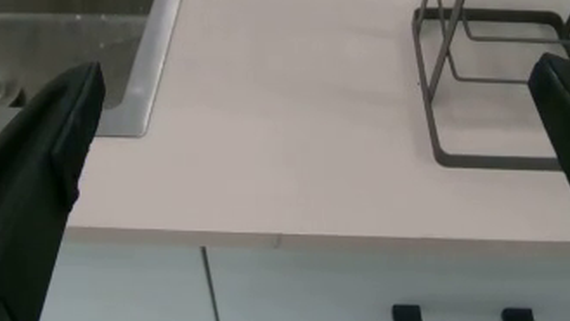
Tell me which of the spot at pixel (x=558, y=242) and the spot at pixel (x=524, y=19) sits nearer to the lens.
The spot at pixel (x=558, y=242)
Depth estimate for the spot at pixel (x=307, y=264), please.
13.5 inches
What depth does the camera see the spot at pixel (x=388, y=174) at?
13.1 inches
What's the z-distance of the spot at pixel (x=401, y=160) from the camera?
13.4 inches
Tell me how far into the scene the spot at pixel (x=290, y=177) sits, measured from the camera.
13.1 inches
What's the camera's distance to the spot at pixel (x=255, y=214)?
12.4 inches
